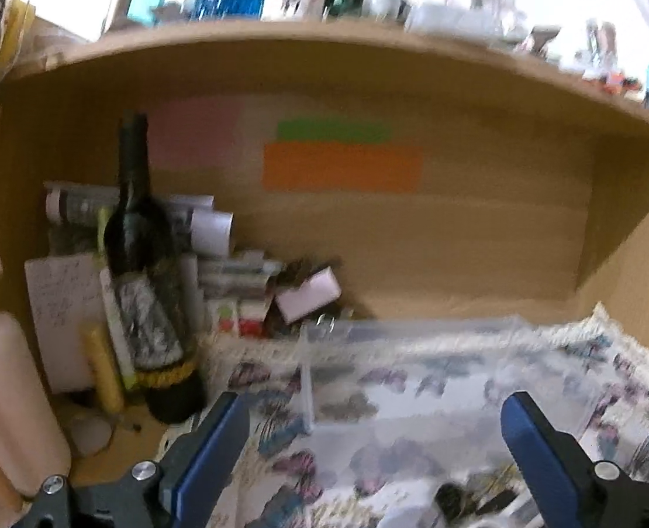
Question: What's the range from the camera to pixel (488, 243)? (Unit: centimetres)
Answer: about 50 cm

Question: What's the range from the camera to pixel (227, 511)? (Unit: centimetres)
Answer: about 21 cm

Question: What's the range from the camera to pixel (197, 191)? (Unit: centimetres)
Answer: about 45 cm

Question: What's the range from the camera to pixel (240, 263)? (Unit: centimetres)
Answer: about 38 cm

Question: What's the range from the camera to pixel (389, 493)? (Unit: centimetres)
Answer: about 23 cm

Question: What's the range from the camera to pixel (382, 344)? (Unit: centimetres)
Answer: about 39 cm

